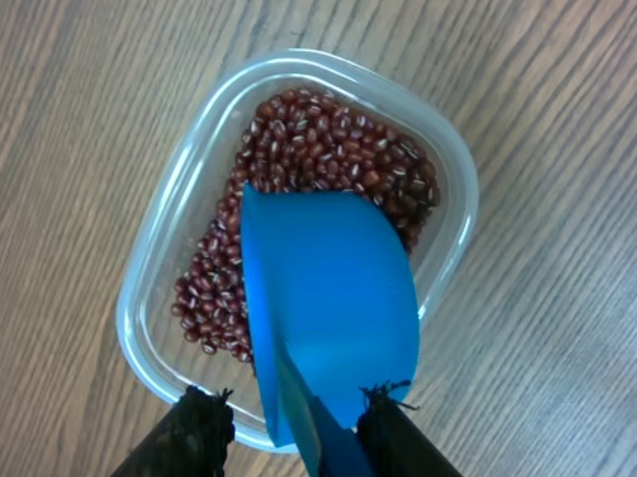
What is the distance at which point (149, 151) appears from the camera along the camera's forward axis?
265 millimetres

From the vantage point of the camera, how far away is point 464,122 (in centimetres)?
24.6

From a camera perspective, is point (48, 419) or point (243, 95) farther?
point (48, 419)

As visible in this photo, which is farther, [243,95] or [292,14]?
[292,14]

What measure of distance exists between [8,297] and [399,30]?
274 mm

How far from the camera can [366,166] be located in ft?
0.70

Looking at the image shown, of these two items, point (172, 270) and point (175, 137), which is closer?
point (172, 270)

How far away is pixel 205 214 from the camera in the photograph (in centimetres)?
23.7

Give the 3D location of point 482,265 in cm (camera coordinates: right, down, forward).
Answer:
(8.6, 1.4, 26.0)

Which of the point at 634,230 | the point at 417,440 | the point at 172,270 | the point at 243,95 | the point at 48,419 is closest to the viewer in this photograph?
the point at 417,440

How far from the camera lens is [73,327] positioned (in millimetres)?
290

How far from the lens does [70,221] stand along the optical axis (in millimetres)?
277

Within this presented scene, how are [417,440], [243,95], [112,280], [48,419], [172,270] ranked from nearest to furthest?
1. [417,440]
2. [243,95]
3. [172,270]
4. [112,280]
5. [48,419]

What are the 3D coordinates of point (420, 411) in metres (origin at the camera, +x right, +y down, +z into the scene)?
(0.058, 0.098, 0.279)

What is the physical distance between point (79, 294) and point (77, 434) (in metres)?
0.09

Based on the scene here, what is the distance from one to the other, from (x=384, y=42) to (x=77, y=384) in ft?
0.88

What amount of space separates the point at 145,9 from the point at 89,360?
20.6 centimetres

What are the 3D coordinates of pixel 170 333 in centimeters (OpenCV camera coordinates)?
(-8.6, 5.5, 28.2)

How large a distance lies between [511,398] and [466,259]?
83 millimetres

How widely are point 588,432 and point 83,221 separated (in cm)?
30.7

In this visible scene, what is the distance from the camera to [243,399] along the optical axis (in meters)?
0.29

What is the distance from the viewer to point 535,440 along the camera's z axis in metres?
0.28

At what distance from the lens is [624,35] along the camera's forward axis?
0.23m
